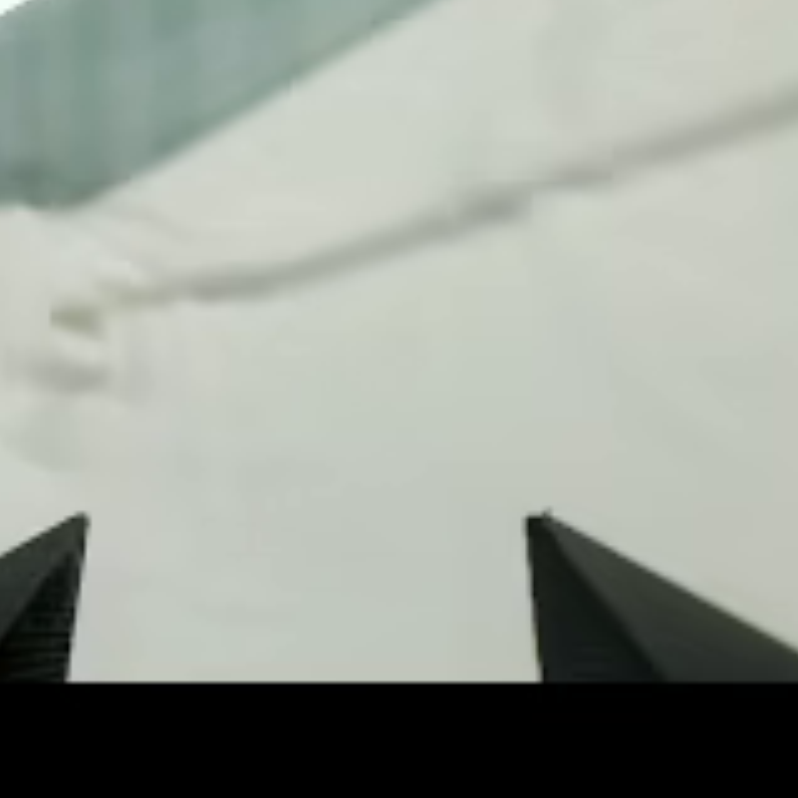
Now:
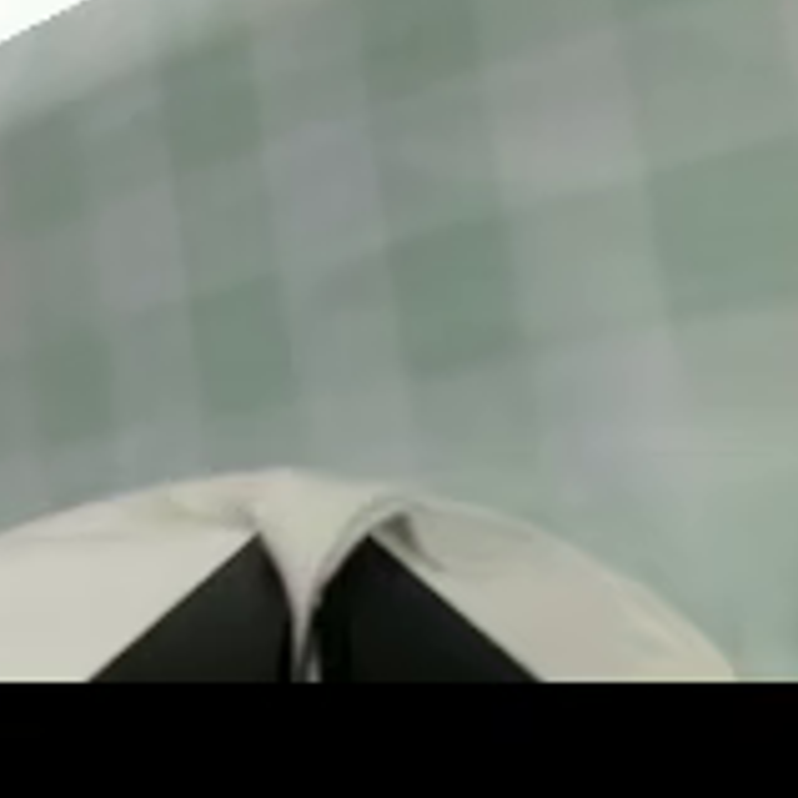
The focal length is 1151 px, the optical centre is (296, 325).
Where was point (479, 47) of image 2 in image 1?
out of view
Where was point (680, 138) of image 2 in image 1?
out of view
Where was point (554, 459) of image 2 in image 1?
out of view
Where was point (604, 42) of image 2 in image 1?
out of view
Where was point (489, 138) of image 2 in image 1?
out of view
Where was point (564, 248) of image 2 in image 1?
out of view
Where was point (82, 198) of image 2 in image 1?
out of view
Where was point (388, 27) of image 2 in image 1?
out of view
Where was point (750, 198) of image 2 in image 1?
out of view
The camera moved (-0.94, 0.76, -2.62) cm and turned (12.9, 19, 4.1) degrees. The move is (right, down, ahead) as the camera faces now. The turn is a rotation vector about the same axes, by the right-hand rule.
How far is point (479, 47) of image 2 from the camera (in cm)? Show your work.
Match in image 1: out of view, so can't triangulate
Estimated depth ≈ 33.5 cm
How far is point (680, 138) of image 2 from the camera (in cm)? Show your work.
Match in image 1: out of view, so can't triangulate
Estimated depth ≈ 30.1 cm
